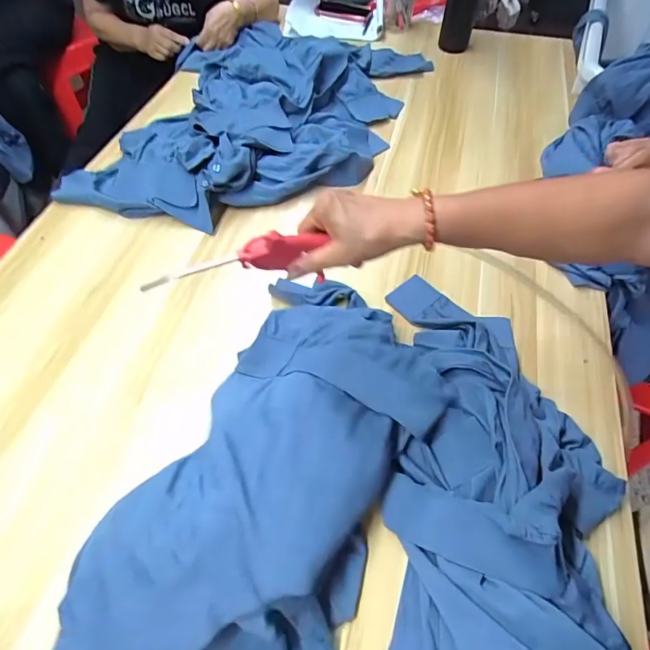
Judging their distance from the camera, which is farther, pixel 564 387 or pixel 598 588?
pixel 564 387

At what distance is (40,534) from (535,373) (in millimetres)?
780

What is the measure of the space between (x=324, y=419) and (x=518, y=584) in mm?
240

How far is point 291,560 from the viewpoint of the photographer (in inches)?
15.53

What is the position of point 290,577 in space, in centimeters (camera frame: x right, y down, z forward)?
(-3.3, 24.1, 38.8)

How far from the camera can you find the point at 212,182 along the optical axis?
0.705 m

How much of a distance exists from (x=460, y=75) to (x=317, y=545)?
1.146m

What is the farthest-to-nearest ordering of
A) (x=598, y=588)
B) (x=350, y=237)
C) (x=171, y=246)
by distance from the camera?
1. (x=171, y=246)
2. (x=598, y=588)
3. (x=350, y=237)

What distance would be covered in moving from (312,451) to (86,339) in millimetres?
451

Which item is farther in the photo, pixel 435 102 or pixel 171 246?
pixel 435 102

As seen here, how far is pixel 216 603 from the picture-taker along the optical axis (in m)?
0.375

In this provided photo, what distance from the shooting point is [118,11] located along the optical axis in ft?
3.744

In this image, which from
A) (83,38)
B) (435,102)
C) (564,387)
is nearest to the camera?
(564,387)

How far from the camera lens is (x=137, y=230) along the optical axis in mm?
716

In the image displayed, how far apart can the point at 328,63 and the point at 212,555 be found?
92.7 centimetres

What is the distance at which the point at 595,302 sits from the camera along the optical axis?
662 mm

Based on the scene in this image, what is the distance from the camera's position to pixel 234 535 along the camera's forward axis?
1.292 feet

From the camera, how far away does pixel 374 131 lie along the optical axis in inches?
34.50

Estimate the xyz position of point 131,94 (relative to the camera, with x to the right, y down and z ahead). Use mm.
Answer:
(-582, -694, 1226)

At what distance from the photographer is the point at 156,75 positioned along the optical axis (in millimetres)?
1195

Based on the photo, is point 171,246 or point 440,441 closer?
point 440,441

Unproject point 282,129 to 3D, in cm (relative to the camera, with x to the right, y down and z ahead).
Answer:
(-8.4, -38.9, 80.8)

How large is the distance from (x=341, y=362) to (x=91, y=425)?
0.453 m
